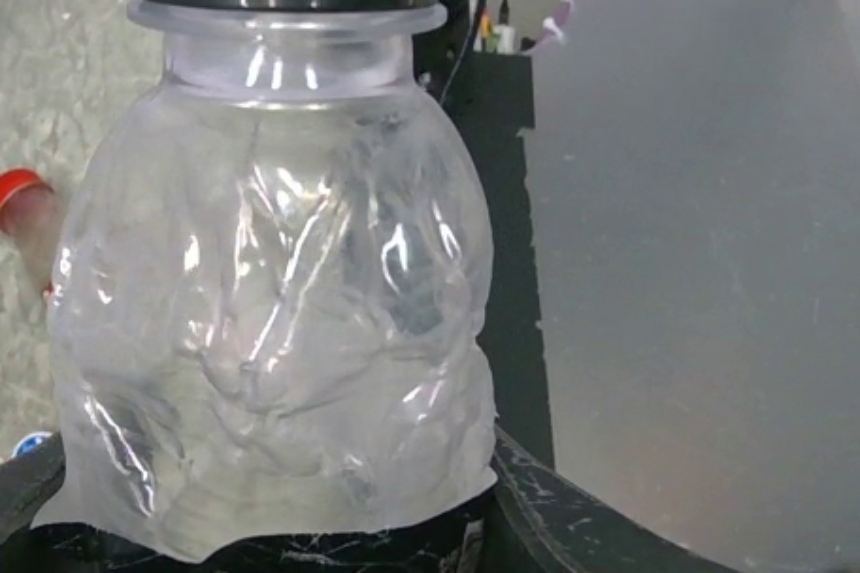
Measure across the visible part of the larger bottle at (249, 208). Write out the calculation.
True span ≈ 4.6 cm
Edge pixels: (68, 208), (485, 208)
Apparent span = 485 - 68 = 417 px
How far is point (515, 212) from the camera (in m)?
0.531
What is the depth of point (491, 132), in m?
0.557
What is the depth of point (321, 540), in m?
0.084
